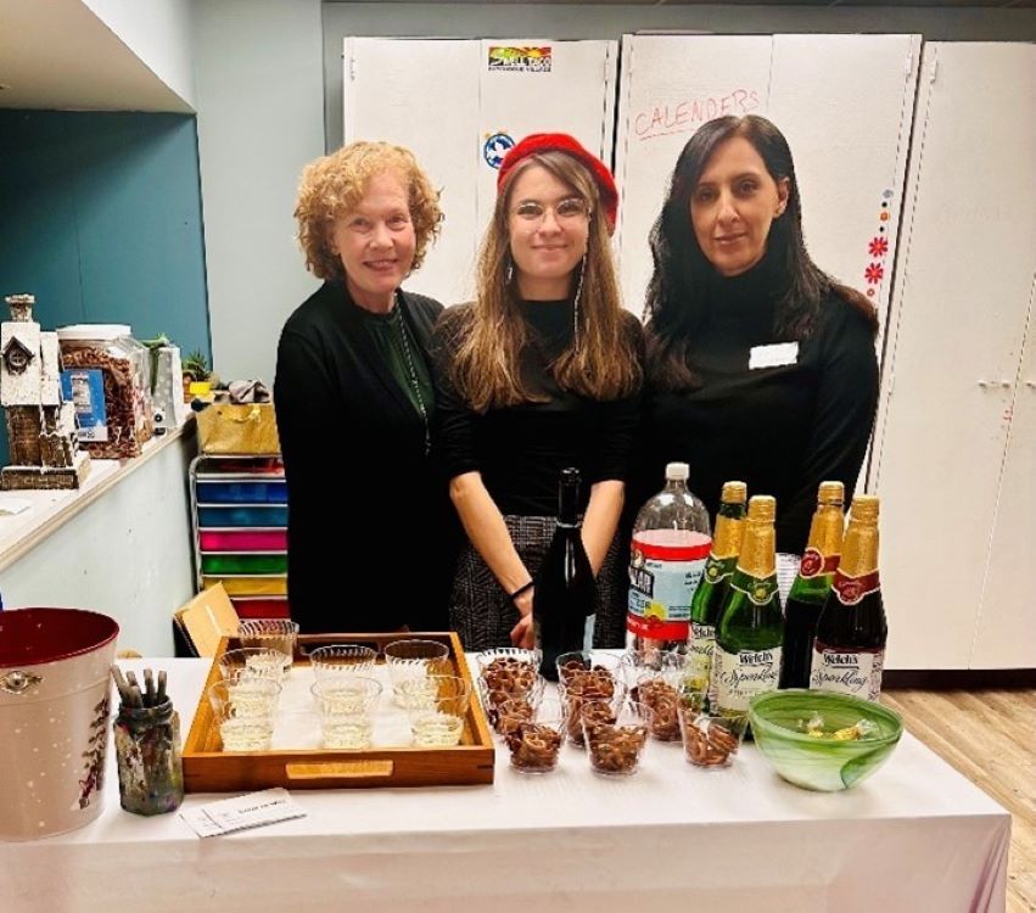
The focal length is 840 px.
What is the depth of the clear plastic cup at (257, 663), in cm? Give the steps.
Edge pixels: (221, 662), (287, 665)
True span across the view ≈ 9.0 cm
Span in pixels = sqrt((287 - 221)^2 + (665 - 662)^2) = 66 px
Depth = focal length * true span / span in pixels = 840 * 9.0 / 66 = 114.5 cm
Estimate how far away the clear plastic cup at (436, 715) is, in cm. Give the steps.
Edge pixels: (440, 675), (439, 748)
True span across the view ≈ 8.9 cm
Span in pixels = sqrt((440 - 439)^2 + (748 - 675)^2) = 73 px
Depth = focal length * true span / span in pixels = 840 * 8.9 / 73 = 102.4 cm
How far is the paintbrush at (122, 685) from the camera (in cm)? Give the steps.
Edge pixels: (116, 665), (127, 705)
True span across the view ≈ 4.2 cm
Span in pixels = sqrt((127 - 116)^2 + (705 - 665)^2) = 41 px
Depth = focal length * true span / span in pixels = 840 * 4.2 / 41 = 86.0 cm
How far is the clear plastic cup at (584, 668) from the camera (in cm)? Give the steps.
Edge pixels: (557, 668), (614, 667)
True span across the view ≈ 8.2 cm
Span in pixels = sqrt((614 - 557)^2 + (668 - 667)^2) = 57 px
Depth = focal length * true span / span in pixels = 840 * 8.2 / 57 = 120.8 cm
